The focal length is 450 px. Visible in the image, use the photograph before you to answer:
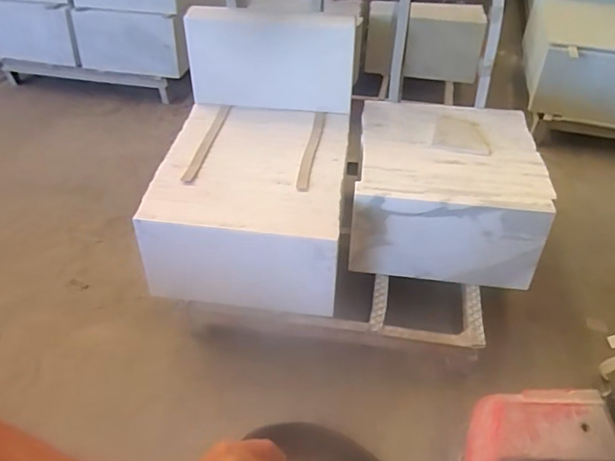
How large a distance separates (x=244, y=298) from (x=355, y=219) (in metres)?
0.457

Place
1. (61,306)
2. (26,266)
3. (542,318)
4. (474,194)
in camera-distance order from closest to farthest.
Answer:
1. (474,194)
2. (542,318)
3. (61,306)
4. (26,266)

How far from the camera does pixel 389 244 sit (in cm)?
147.8

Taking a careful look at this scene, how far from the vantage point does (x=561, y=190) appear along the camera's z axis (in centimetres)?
200.5

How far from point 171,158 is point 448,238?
1.010m

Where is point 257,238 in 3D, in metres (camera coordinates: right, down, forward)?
(-0.148, 0.024, 1.345)

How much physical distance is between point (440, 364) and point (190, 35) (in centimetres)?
195.6

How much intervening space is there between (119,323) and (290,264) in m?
0.820

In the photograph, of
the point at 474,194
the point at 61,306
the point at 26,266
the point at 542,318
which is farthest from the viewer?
the point at 26,266

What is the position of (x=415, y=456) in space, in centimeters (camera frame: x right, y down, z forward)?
(37.1, 77.4, 151.2)

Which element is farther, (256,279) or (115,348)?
(115,348)

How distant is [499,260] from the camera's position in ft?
4.758

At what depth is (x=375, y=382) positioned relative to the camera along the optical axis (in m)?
1.548

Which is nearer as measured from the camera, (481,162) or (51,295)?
(481,162)

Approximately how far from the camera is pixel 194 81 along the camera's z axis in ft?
8.430

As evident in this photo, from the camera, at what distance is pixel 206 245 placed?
4.626ft

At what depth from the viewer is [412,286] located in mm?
1546

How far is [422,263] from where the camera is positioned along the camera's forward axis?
151.0 centimetres

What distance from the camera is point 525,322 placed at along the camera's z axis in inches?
64.45

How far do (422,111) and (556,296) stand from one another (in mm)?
904

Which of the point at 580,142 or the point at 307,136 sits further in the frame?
the point at 580,142

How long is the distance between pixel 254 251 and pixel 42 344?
1120mm

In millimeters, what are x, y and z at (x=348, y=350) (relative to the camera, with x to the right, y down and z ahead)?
(140, 410, 1518)
